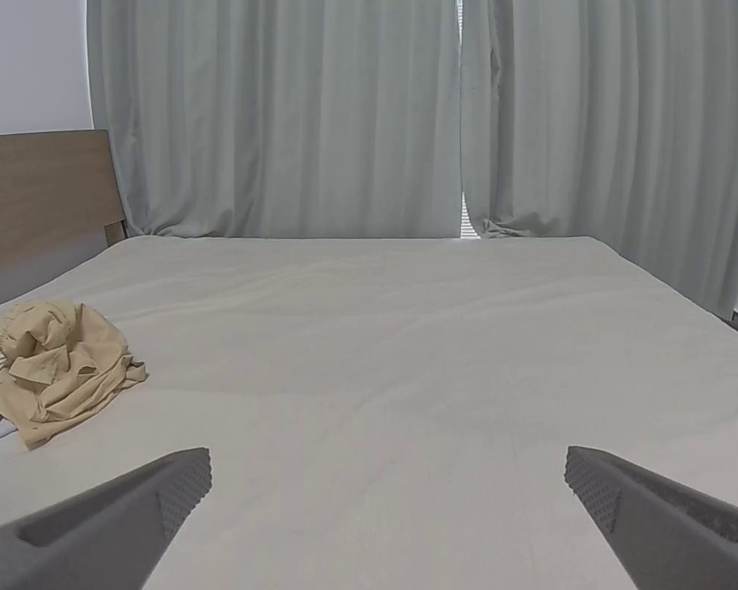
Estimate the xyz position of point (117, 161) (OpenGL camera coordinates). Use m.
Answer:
(-1.061, 0.534, -1.385)

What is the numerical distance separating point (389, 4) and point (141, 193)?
1254mm

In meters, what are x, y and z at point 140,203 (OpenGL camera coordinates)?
(-0.990, 0.376, -1.488)

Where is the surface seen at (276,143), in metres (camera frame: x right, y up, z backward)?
(-0.354, 0.566, -1.366)

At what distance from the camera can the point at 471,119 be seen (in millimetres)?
1272

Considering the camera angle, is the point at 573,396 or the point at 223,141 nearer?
the point at 573,396

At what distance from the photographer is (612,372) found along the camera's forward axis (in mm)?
584

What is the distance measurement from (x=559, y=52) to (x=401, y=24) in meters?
0.579

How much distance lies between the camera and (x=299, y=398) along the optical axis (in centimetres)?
57.4

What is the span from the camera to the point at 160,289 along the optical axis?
3.238ft

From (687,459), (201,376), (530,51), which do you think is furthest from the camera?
(530,51)

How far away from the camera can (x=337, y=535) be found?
0.363m

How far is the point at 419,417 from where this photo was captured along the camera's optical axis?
1.722ft

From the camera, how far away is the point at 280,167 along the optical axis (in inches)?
55.54

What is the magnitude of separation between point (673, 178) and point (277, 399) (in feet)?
5.383

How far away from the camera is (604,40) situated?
1083mm

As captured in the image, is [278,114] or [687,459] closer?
[687,459]

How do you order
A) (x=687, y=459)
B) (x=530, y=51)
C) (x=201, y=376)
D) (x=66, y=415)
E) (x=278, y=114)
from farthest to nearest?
1. (x=278, y=114)
2. (x=530, y=51)
3. (x=201, y=376)
4. (x=66, y=415)
5. (x=687, y=459)

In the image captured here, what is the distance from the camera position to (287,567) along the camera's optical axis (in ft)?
1.081

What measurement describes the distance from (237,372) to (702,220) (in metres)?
1.811

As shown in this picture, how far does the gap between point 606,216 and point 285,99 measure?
1341mm

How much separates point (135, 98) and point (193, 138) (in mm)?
329
